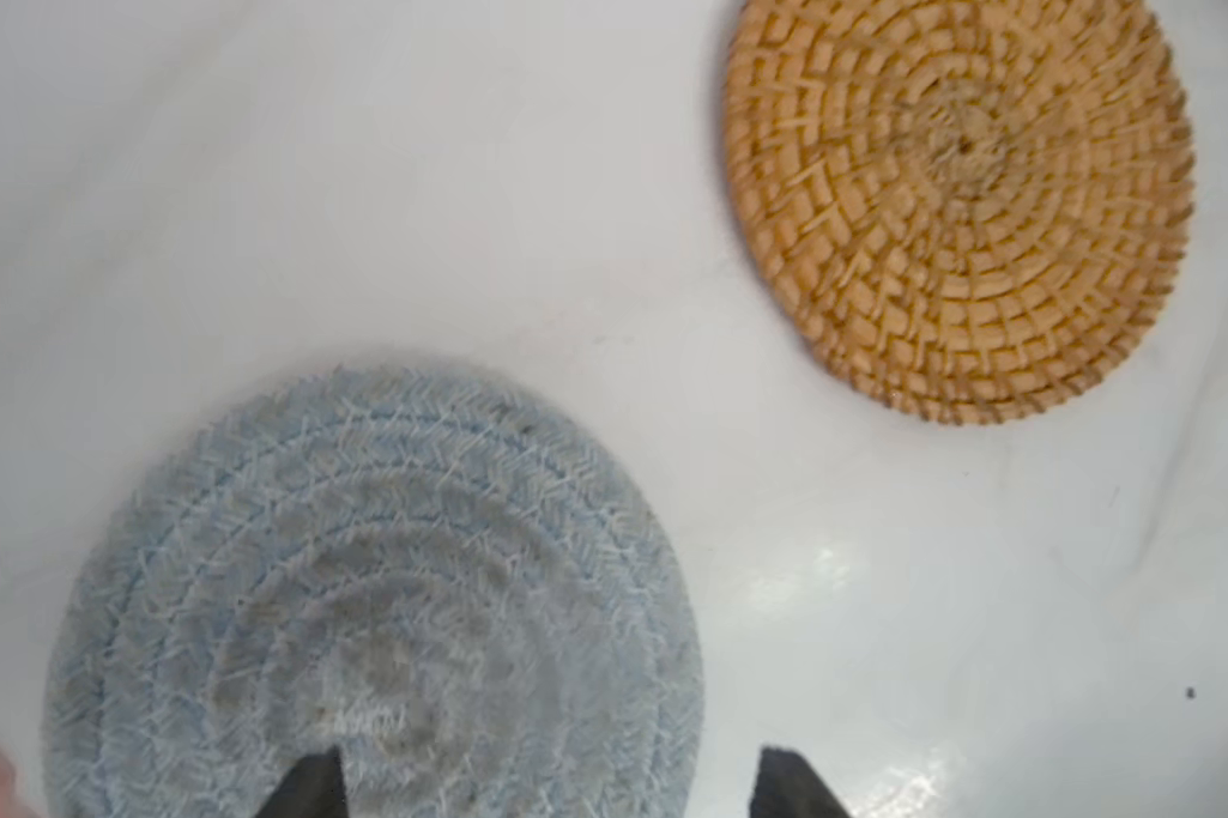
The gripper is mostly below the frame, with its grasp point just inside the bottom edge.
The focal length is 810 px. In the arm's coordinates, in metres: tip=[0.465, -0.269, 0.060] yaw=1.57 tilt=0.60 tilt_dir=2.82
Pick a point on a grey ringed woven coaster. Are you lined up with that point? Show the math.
Grey ringed woven coaster: at (374, 629)
Spot straight below the gripper: (501, 684)
Error right in the picture: about -0.022 m
Error up in the picture: about 0.010 m
Picture right, in the arm's axes = (cos(yaw), sin(yaw)) = (cos(1.57), sin(1.57)) = (0.001, 1.000)
Picture up, in the arm's axes = (-sin(yaw), cos(yaw)) = (-1.000, 0.001)
Move = error right * picture right + error up * picture up = -0.022 * (0.001, 1.000) + 0.010 * (-1.000, 0.001) = (-0.010, -0.022) m
New position = tip + move = (0.465, -0.269) + (-0.010, -0.022) = (0.455, -0.291) m
Distance to move = sqrt((-0.010)^2 + (-0.022)^2) = 0.024 m
Lined up (within 0.02 m)? 0.024 >= 0.02, so no
